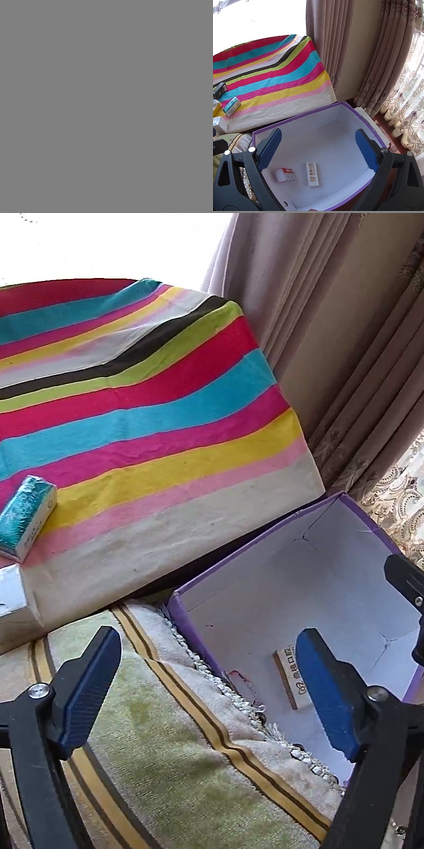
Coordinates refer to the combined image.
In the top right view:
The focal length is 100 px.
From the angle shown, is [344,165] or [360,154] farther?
[360,154]

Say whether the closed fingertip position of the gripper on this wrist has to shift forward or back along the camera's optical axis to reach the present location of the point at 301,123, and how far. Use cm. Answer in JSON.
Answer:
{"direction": "forward", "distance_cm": 16.4}

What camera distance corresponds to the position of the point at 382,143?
227 millimetres

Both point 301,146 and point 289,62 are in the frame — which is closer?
point 301,146

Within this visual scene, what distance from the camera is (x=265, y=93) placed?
321mm

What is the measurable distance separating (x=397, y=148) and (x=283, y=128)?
113.9 centimetres

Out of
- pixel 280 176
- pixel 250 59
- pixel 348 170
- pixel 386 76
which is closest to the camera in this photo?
pixel 280 176

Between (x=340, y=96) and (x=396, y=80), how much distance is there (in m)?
0.58

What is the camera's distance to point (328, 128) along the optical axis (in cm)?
37.3

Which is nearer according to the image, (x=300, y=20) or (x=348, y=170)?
(x=348, y=170)

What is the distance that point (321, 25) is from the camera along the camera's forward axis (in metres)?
0.35

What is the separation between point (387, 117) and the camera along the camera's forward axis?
877mm

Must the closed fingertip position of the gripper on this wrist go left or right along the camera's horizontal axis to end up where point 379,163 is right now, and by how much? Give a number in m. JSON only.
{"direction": "right", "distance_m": 0.046}

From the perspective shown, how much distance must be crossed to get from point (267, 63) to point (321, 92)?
0.40 metres

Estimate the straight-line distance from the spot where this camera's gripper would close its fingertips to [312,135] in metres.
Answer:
0.23

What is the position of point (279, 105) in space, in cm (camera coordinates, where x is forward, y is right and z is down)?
(29.3, -12.0, -0.1)

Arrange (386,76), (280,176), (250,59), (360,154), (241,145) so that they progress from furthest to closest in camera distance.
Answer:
(386,76) → (250,59) → (360,154) → (280,176) → (241,145)

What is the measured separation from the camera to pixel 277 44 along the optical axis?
1.834 ft

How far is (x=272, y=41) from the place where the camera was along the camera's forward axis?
54.3 cm

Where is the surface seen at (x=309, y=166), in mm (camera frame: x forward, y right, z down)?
(260, -28, 183)

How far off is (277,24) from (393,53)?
2.803 ft

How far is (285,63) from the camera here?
1.498ft

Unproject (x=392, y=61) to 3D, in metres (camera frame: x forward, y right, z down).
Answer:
(0.537, 0.548, -0.319)

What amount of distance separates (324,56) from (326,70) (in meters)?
0.14

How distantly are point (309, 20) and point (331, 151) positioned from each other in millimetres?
594

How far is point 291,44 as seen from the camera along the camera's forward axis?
1.661 feet

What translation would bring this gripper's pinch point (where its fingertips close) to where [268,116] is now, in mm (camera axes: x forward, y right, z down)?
(128, -143, 3)
